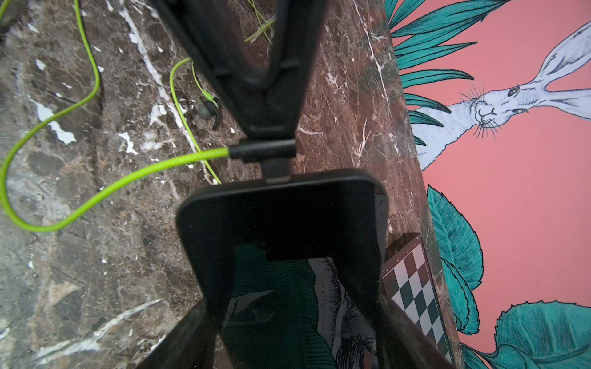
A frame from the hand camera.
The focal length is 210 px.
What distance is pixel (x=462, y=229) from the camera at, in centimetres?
46.9
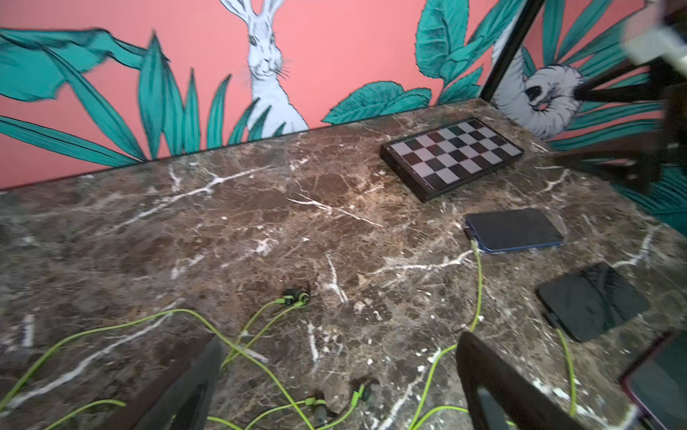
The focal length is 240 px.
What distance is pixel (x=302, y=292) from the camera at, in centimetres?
31.0
